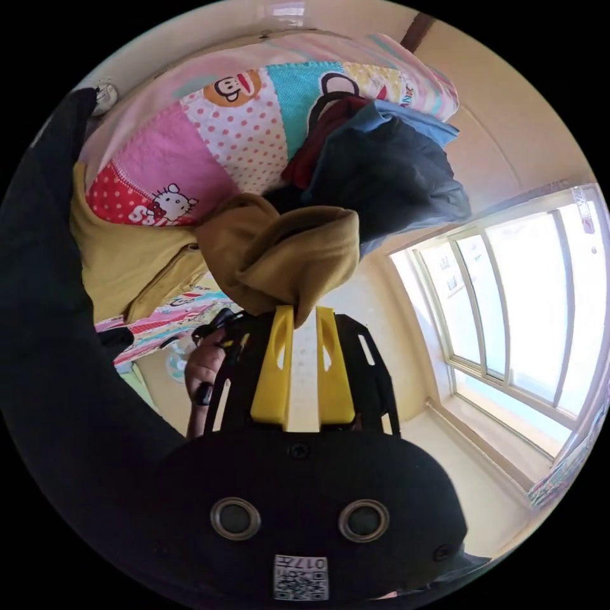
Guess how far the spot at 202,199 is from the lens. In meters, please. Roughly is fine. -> 0.26 m
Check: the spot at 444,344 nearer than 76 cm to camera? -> nope
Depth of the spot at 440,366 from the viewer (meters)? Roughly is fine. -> 1.80 m
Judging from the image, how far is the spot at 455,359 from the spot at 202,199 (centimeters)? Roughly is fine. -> 252 cm
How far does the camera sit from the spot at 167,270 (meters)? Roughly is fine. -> 0.39 m
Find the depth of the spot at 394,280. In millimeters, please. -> 1840 mm
